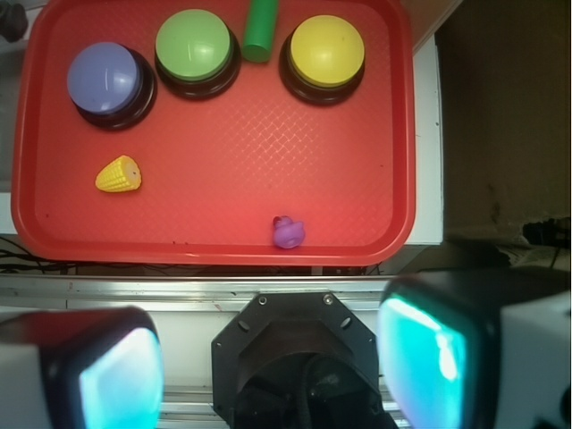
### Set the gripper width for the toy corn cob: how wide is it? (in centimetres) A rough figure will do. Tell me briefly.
Close to 4 centimetres.

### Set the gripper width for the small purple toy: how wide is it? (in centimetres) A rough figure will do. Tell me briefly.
Close to 3 centimetres.

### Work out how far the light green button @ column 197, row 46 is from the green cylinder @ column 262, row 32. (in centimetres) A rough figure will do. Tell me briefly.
Roughly 6 centimetres in a straight line.

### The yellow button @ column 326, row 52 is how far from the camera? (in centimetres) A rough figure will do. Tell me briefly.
Around 26 centimetres.

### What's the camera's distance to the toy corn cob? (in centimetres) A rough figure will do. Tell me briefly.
Maybe 26 centimetres.

